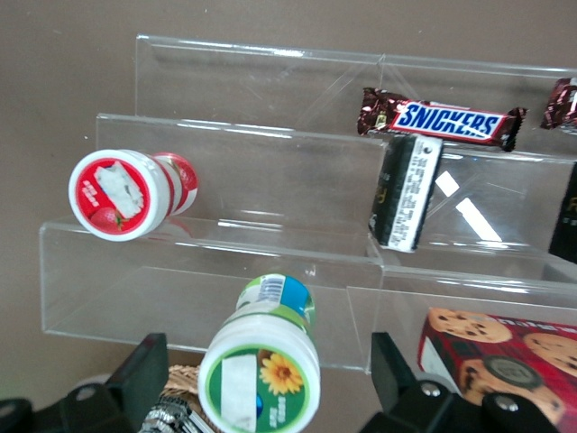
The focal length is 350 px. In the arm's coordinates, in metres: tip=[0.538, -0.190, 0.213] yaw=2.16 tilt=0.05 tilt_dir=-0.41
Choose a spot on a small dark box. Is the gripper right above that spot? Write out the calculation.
Small dark box: at (407, 191)
Going straight down, the gripper lands at: (270, 336)
Error right in the image: about 0.080 m
Error up in the image: about 0.056 m
Image right, in the arm's axes = (cos(yaw), sin(yaw)) = (cos(2.16), sin(2.16)) = (-0.556, 0.831)
Image up, in the arm's axes = (-sin(yaw), cos(yaw)) = (-0.831, -0.556)
Move = error right * image right + error up * image up = 0.080 * (-0.556, 0.831) + 0.056 * (-0.831, -0.556) = (-0.091, 0.035) m
Target = tip + move = (0.538, -0.190) + (-0.091, 0.035) = (0.447, -0.155) m
Distance to move = sqrt((-0.091)^2 + 0.035^2) = 0.097 m
Lined up (within 0.02 m)? 0.097 >= 0.02, so no
